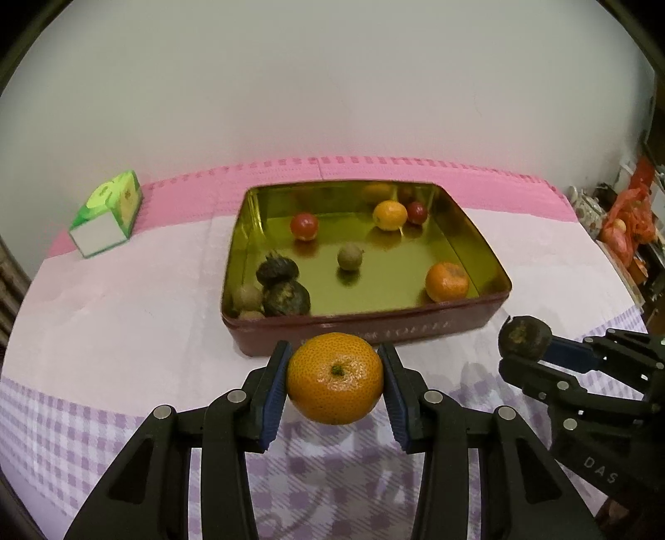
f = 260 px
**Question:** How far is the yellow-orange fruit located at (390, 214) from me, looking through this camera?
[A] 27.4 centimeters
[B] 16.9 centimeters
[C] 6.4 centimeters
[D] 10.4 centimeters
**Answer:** A

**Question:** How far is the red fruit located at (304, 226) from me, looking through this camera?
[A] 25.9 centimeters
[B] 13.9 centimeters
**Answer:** A

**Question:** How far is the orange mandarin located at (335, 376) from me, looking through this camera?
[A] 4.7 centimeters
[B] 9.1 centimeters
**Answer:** B

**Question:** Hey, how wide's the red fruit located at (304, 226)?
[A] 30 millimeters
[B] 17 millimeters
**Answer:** A

